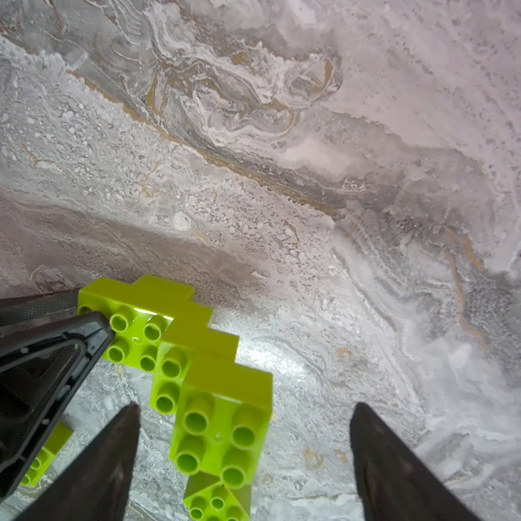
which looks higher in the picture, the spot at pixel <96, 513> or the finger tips The finger tips
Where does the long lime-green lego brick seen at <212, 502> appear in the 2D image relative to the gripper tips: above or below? Below
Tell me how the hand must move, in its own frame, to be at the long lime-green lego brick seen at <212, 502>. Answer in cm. 1.8 cm to the left, then 11.7 cm down, then 3.4 cm forward
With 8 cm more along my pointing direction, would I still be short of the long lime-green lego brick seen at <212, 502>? No
